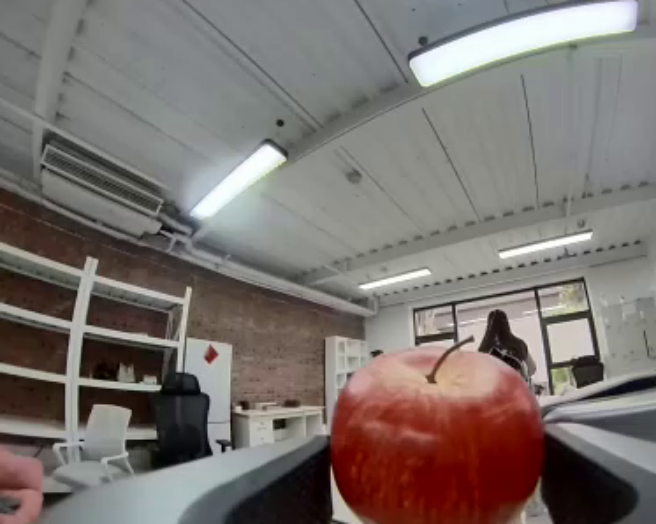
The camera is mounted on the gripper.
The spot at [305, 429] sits 304 cm from the camera.
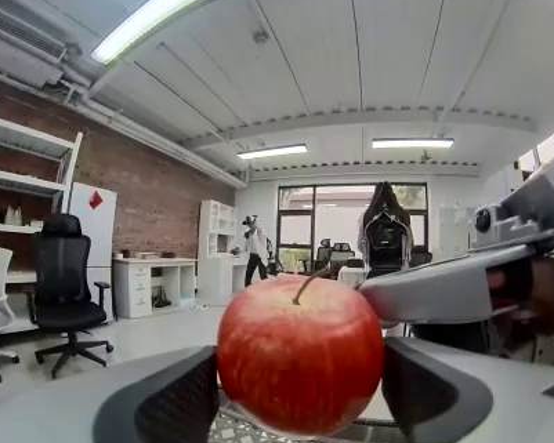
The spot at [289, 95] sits 227 cm from the camera.
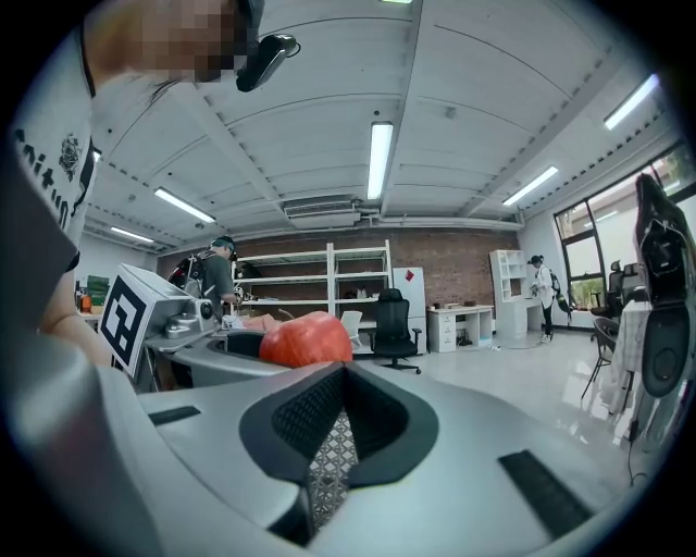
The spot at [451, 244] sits 302 cm from the camera.
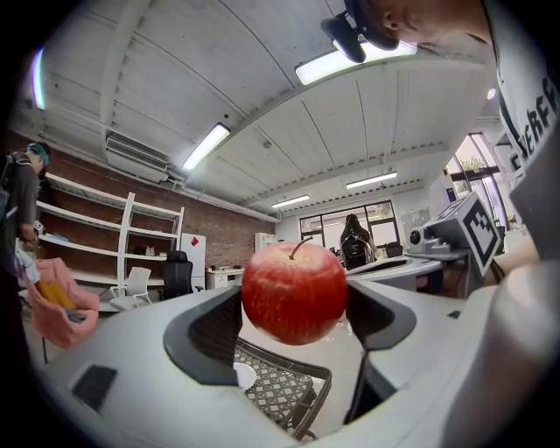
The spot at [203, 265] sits 219 cm from the camera.
